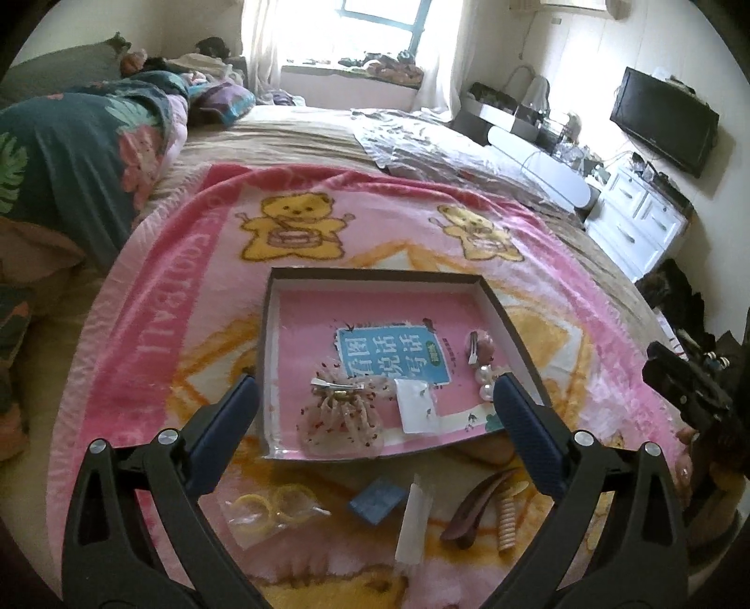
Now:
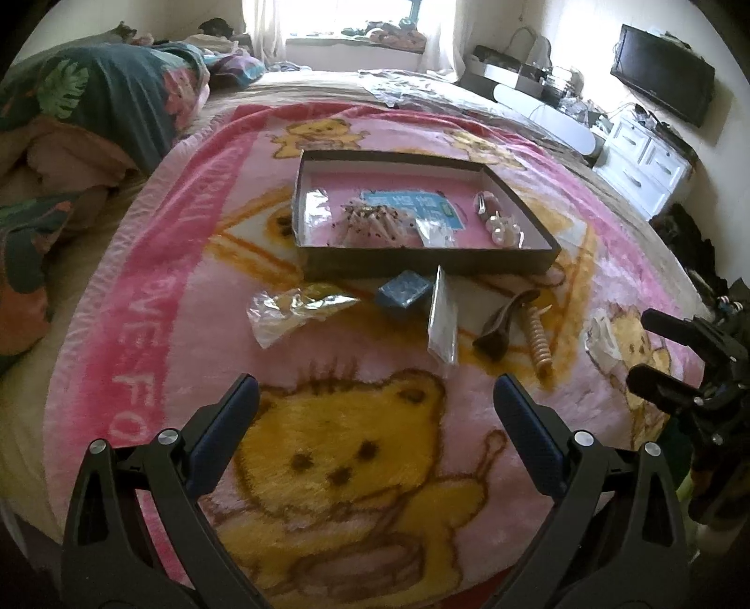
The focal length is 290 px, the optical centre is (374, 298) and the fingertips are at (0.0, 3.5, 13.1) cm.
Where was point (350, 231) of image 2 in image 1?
[321, 429]
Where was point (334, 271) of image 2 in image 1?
[305, 467]
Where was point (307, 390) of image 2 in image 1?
[286, 584]
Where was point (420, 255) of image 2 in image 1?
[396, 456]
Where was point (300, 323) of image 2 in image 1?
[274, 528]
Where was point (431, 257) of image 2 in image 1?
[408, 456]
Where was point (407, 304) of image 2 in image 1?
[378, 521]
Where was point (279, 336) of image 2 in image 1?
[255, 539]
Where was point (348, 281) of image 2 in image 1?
[321, 472]
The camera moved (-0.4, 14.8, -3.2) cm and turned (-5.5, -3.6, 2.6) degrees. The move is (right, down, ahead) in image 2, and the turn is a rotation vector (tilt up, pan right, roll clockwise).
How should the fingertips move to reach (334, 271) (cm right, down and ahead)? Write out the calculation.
Match in image 1: (305, 467)
Lens distortion: too large to triangulate
Depth by eye ~ 25.6 cm
Right of the camera = (x - centre x) * depth / focal length = (334 - 374) * 25.6 / 290 = -3.5 cm
Down from the camera = (y - centre y) * depth / focal length = (271 - 298) * 25.6 / 290 = -2.4 cm
Offset = (right, down, depth) - fingertips = (-3.5, -2.4, 25.6) - (0.0, 3.5, 13.1) = (-3.5, -5.9, 12.5) cm
Between the fingers? no
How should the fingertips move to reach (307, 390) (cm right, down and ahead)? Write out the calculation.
Match in image 1: (286, 584)
Lens distortion: too large to triangulate
Depth by eye ~ 18.9 cm
Right of the camera ~ -4.6 cm
Down from the camera ~ 6.4 cm
Offset = (right, down, depth) - fingertips = (-4.6, 6.4, 18.9) - (0.0, 3.5, 13.1) = (-4.6, 2.9, 5.8) cm
Between the fingers? no
